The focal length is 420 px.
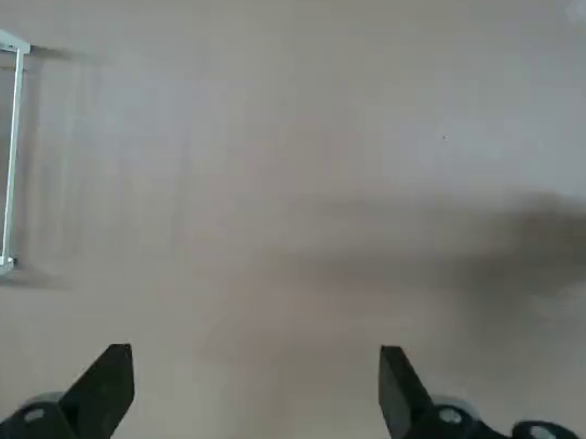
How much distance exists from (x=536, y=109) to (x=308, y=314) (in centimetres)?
46.1

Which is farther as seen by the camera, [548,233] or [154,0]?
[548,233]

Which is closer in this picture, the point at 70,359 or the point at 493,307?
the point at 70,359

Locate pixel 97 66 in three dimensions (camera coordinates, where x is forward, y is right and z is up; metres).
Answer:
(0.563, -0.268, 0.210)

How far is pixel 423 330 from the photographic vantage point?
66.8 cm

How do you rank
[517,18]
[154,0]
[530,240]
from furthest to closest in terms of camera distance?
[530,240], [517,18], [154,0]

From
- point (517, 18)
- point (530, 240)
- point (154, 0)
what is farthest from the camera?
point (530, 240)

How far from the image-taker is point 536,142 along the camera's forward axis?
2.100ft

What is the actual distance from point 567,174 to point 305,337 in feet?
1.559

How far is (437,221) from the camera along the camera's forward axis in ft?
2.114

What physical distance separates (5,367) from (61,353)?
84 millimetres

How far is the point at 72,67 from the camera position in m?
0.560

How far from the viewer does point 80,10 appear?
550 millimetres

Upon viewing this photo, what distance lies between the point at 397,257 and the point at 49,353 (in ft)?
1.787

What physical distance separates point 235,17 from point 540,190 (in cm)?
52.2

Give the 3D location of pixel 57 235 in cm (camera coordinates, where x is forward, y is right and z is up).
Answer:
(59.2, -33.9, -2.3)

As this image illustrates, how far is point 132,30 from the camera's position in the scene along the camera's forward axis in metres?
0.560

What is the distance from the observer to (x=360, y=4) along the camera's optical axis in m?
0.585

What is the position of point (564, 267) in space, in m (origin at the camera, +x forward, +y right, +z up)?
(0.675, 0.432, -0.076)

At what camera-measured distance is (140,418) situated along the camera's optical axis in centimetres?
64.6

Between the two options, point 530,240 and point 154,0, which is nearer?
point 154,0

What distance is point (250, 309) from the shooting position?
0.637m

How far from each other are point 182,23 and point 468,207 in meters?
0.495
